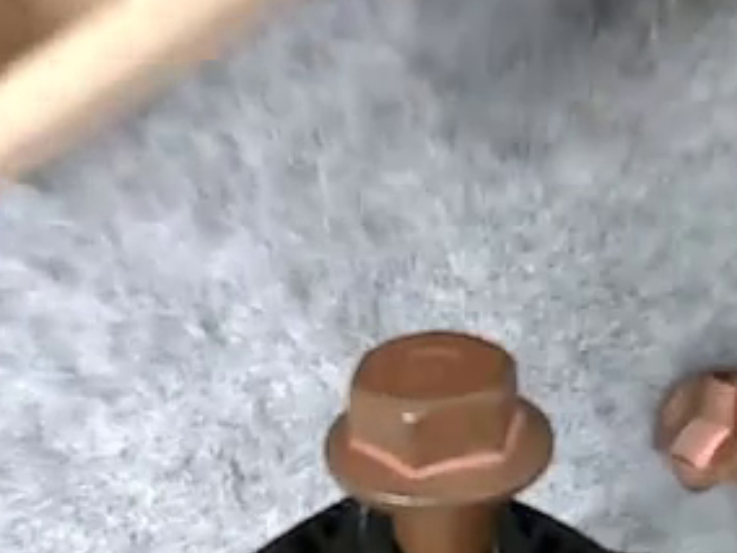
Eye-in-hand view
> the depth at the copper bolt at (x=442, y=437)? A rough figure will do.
4 in.
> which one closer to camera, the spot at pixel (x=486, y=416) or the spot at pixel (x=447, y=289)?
The spot at pixel (x=486, y=416).
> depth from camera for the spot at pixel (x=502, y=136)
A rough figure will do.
7 in.
